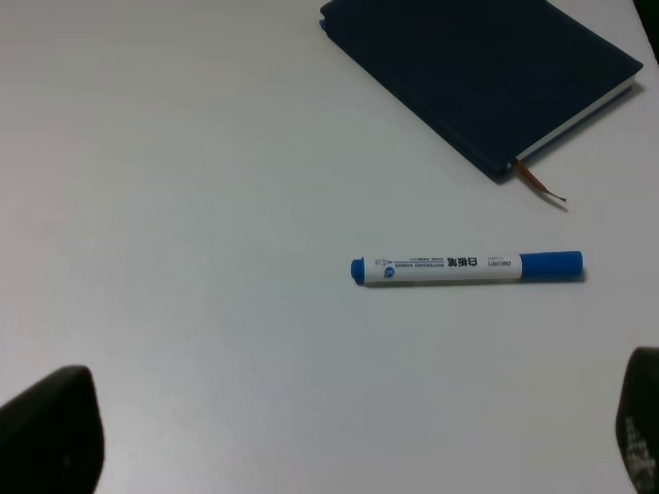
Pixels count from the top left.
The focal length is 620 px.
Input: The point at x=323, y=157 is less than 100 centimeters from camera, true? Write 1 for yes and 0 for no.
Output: 1
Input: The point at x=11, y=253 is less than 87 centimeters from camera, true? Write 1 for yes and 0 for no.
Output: 1
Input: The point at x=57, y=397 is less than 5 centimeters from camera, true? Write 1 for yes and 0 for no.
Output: 0
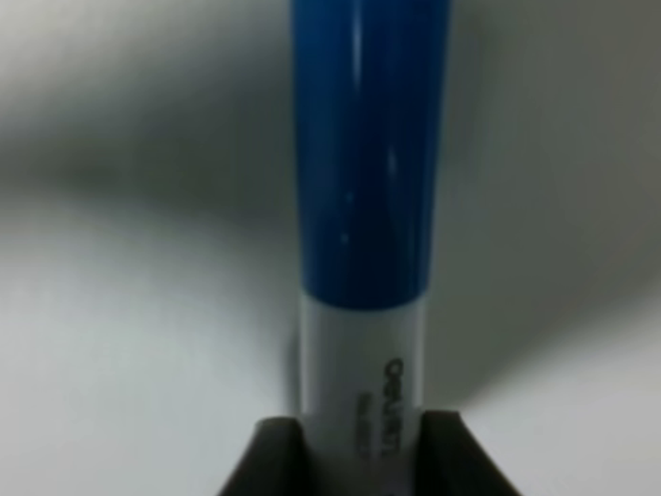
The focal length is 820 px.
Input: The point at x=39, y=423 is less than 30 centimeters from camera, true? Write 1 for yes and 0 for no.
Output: 1
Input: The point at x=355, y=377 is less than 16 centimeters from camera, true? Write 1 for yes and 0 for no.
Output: 1
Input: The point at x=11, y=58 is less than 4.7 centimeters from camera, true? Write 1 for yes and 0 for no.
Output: 0
